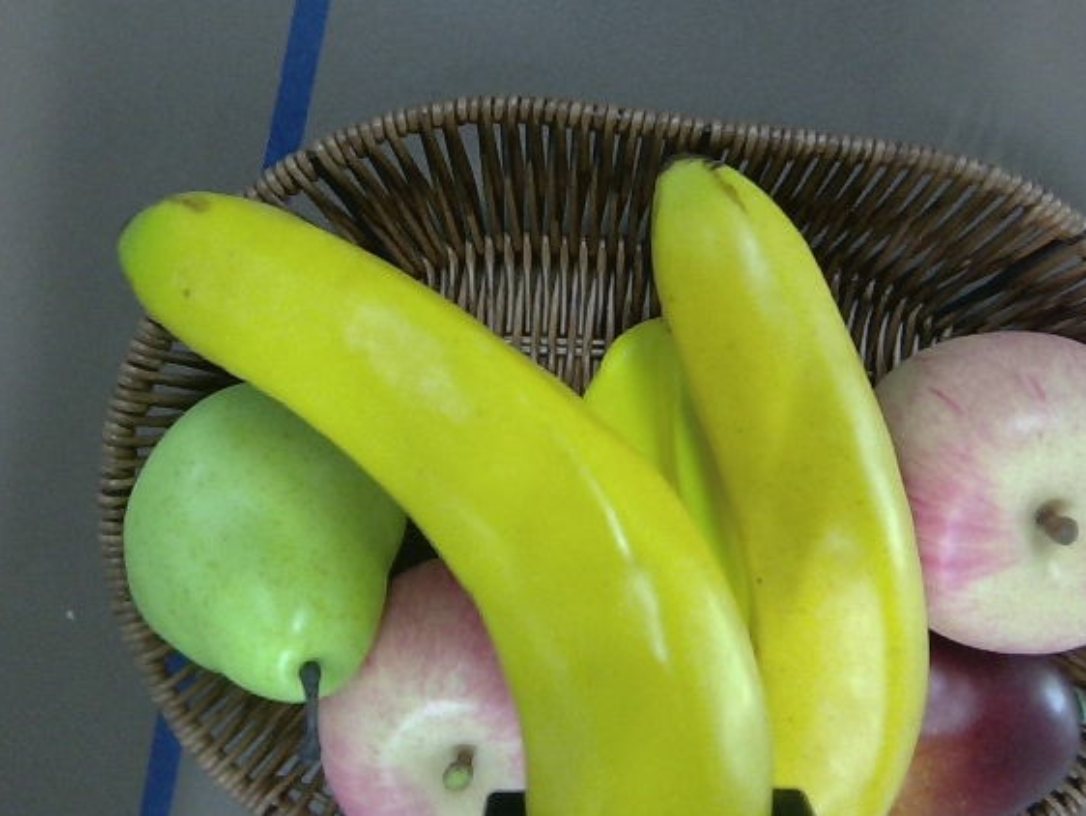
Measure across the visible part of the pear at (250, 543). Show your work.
Real size ≈ 7.2 cm
Edges: (143, 468), (375, 631)
Size in the image = √((375 − 143)² + (631 − 468)²) = 284 px
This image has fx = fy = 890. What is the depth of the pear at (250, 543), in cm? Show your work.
Depth = focal length × real size / size in the image = 890 × 7.2 / 284 = 22.6 cm
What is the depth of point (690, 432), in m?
0.226
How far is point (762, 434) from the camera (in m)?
0.200
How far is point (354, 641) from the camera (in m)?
0.212
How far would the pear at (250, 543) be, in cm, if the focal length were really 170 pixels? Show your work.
Depth = focal length × real size / size in the image = 170 × 7.2 / 284 = 4.3 cm
